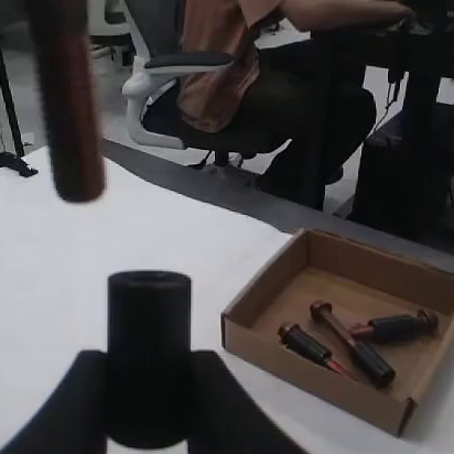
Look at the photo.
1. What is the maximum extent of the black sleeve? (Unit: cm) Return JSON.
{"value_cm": 3.7}
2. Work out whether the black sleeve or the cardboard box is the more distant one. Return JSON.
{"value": "cardboard box"}
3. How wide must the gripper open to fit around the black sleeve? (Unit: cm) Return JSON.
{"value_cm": 1.8}
